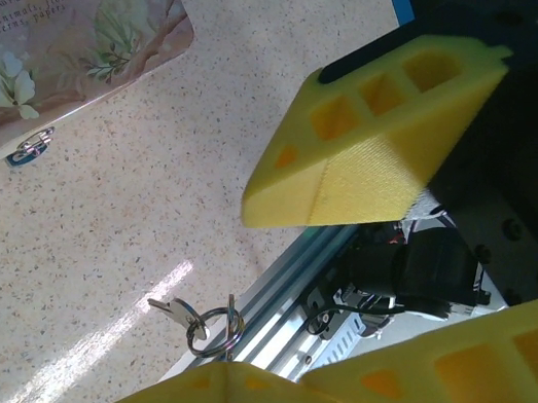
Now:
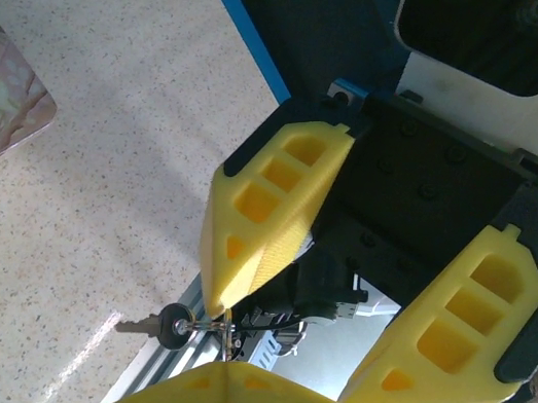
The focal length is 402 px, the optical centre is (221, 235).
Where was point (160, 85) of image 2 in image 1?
[289, 24]
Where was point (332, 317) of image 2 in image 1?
[443, 315]
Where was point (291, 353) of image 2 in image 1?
[375, 336]
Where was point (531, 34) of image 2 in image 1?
moved
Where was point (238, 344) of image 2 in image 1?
[325, 319]
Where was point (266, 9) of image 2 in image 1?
out of view
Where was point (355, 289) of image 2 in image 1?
[475, 289]
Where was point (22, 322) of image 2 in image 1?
[122, 261]
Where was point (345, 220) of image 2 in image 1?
moved
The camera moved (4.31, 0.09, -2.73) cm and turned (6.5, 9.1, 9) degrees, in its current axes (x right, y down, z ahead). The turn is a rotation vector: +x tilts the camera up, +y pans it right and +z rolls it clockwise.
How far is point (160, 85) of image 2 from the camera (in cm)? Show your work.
In image 1: (289, 24)
Lens distortion: small
Corrected for the turn = (289, 24) rotated by (-6.5, -9.1, -9) degrees = (195, 78)
Parallax in x = 195 − 160 = 35 px
Pixels from centre = 195 − 221 = -26 px
Depth = (focal length × move right − pixels from centre × move ahead) / parallax = (402 × 4.31 − (-26) × (-2.73)) / 35 = (1732.62 − 70.98) / 35 = 1661.64 / 35 = 47.5 cm
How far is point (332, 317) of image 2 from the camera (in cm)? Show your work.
In image 1: (443, 315)
Lens distortion: small
Corrected for the turn = (443, 315) rotated by (-6.5, -9.1, -9) degrees = (382, 326)
Parallax in x = 382 − 332 = 50 px
Pixels from centre = 382 − 221 = 161 px
Depth = (focal length × move right − pixels from centre × move ahead) / parallax = (402 × 4.31 − 161 × (-2.73)) / 50 = (1732.62 − (-439.53)) / 50 = 2172.15 / 50 = 43.4 cm
